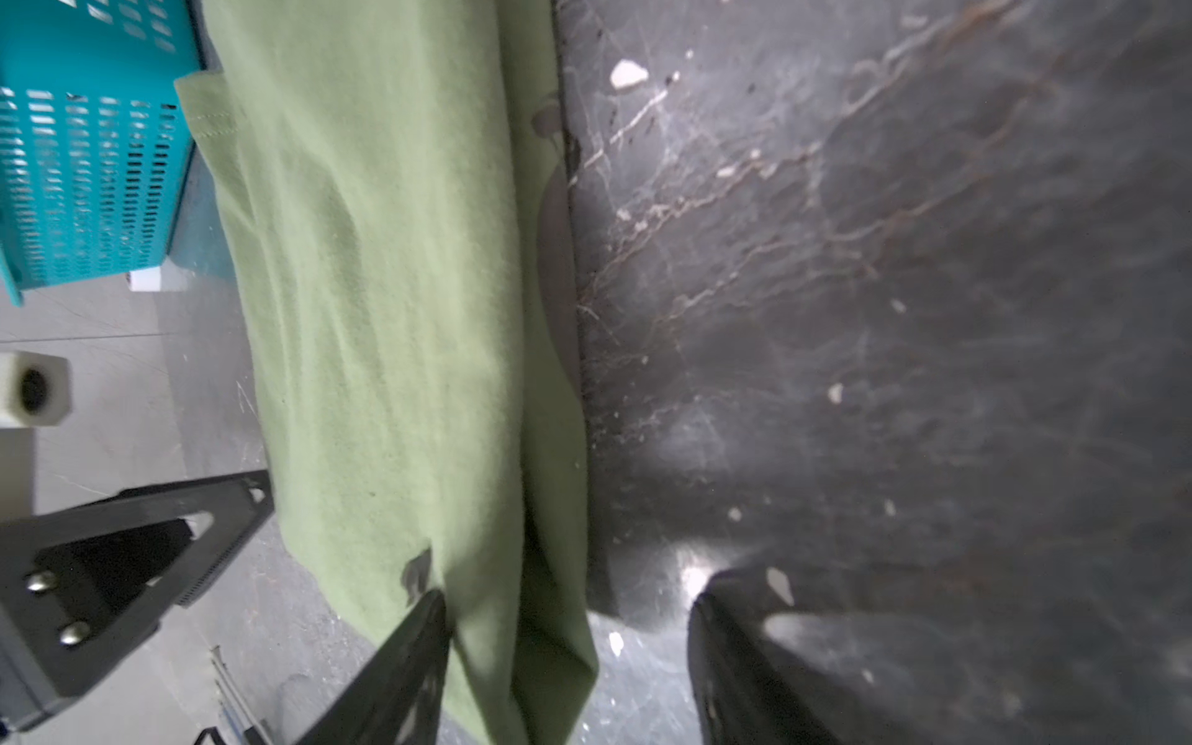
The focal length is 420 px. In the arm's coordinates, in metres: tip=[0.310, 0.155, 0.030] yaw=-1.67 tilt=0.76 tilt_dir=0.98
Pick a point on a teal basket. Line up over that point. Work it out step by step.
Teal basket: at (93, 60)
Going straight down, the gripper lands at: (617, 568)
Error right in the image ≈ -0.296 m
Error up in the image ≈ 0.190 m
Image right, in the arm's axes = (cos(yaw), sin(yaw)) = (cos(-1.67), sin(-1.67)) = (-0.099, -0.995)
Image up, in the arm's axes = (-sin(yaw), cos(yaw)) = (0.995, -0.099)
Move = error right × image right + error up × image up = -0.296 × (-0.099, -0.995) + 0.190 × (0.995, -0.099) = (0.218, 0.276) m
Goal = tip + move = (0.310, 0.155) + (0.218, 0.276) = (0.528, 0.431) m
Distance to move = √(0.218² + 0.276²) = 0.352 m
Lined up before moving (within 0.02 m)? 0.352 ≥ 0.02, so no
